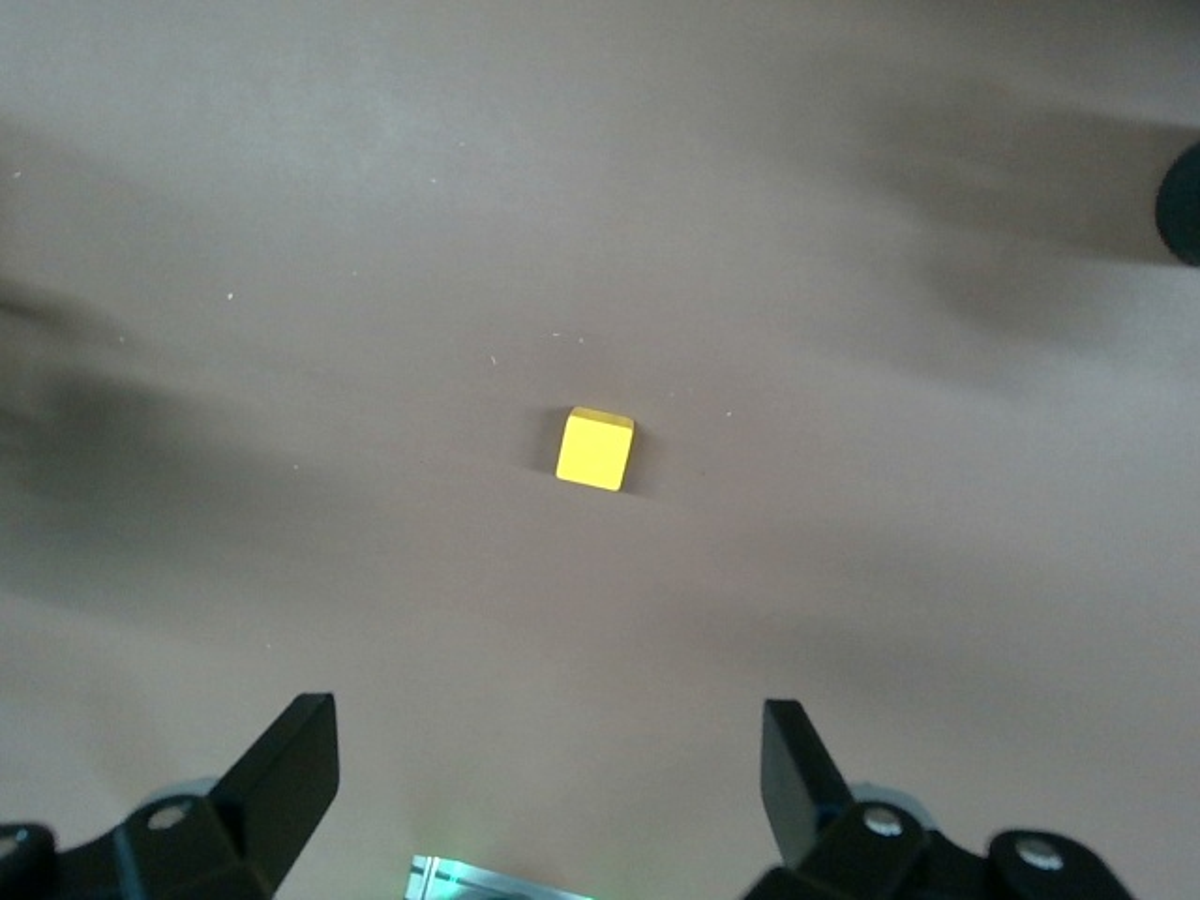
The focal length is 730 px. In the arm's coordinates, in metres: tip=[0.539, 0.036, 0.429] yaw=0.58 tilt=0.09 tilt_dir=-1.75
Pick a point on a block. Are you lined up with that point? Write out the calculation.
Block: at (597, 439)
Where the gripper would land: (617, 438)
Error right in the image ≈ -0.014 m
Error up in the image ≈ 0.000 m
Image right, in the arm's axes = (cos(yaw), sin(yaw)) = (cos(0.58), sin(0.58)) = (0.836, 0.548)
Image up, in the arm's axes = (-sin(yaw), cos(yaw)) = (-0.548, 0.836)
Move = error right × image right + error up × image up = -0.014 × (0.836, 0.548) + 0.000 × (-0.548, 0.836) = (-0.012, -0.008) m
Target = tip + move = (0.539, 0.036) + (-0.012, -0.008) = (0.527, 0.028) m
Distance to move = √((-0.012)² + (-0.008)²) = 0.014 m
Lined up (within 0.02 m)? 0.014 < 0.02, so yes
